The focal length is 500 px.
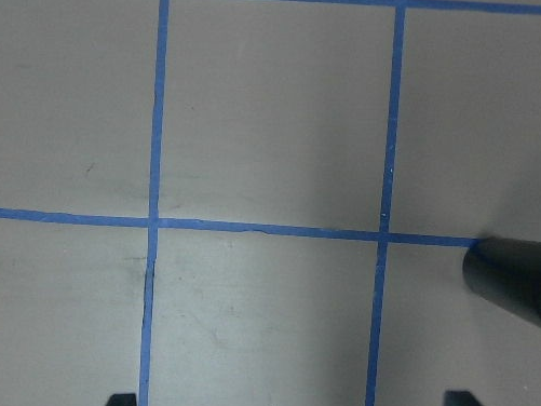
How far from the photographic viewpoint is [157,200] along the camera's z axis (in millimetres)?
521

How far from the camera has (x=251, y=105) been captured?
520 millimetres

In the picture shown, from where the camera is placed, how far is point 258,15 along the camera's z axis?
1.700 ft

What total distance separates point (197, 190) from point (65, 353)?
0.742ft

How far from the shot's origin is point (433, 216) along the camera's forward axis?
525 mm

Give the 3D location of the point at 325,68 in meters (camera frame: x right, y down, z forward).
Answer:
(0.056, -0.138, 0.520)

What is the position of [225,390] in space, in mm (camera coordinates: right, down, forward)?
(-48, 201, 526)

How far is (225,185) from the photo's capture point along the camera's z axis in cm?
52.2

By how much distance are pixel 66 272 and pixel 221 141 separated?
21.6 cm

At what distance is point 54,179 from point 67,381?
0.218 meters

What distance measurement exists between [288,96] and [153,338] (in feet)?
0.957

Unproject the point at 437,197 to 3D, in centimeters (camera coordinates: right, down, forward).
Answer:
(17.3, -0.6, 52.5)

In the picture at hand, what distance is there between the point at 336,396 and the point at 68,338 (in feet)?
0.961

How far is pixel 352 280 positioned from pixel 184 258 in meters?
0.179

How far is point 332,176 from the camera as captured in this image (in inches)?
20.58

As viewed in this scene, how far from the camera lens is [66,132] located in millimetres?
518

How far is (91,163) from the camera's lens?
51.9cm

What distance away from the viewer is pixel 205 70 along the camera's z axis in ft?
1.702
